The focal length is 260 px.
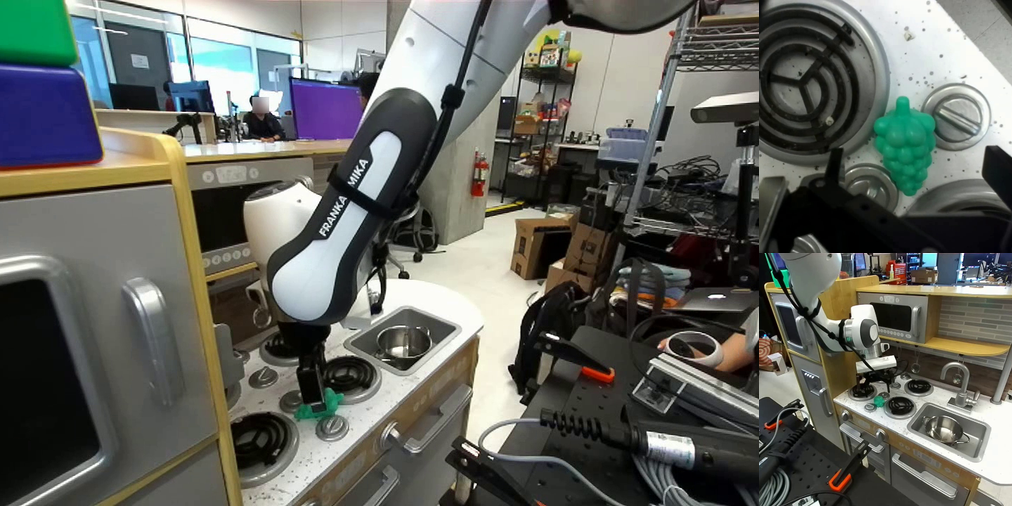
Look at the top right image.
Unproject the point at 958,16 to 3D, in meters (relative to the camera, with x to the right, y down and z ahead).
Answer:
(0.200, -0.303, 0.728)

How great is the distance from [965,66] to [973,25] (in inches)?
24.00

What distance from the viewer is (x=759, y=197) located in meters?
0.095

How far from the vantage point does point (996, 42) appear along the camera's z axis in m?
0.739

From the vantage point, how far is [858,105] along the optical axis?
0.661ft

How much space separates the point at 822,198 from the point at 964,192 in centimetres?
14.7

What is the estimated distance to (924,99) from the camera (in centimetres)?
20.4

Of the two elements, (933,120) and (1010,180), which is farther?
(933,120)

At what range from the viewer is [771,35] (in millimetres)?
191

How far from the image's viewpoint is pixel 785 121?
211mm

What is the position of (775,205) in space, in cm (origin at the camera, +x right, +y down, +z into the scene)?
(-4.0, 2.9, 9.1)

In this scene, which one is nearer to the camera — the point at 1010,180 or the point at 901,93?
the point at 1010,180

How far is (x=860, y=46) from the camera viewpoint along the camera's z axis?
7.67 inches

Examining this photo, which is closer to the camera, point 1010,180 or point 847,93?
point 1010,180

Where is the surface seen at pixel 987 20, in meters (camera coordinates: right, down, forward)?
(0.280, -0.293, 0.729)

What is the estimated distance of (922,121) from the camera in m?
0.184

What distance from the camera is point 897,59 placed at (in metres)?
0.200

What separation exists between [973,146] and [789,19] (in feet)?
0.572

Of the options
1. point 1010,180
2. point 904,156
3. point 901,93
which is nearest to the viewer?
point 1010,180

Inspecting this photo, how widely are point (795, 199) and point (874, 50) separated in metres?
0.127

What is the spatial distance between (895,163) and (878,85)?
60 millimetres

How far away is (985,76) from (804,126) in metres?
0.148

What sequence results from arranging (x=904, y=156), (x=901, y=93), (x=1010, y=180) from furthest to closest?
(x=901, y=93) > (x=904, y=156) > (x=1010, y=180)
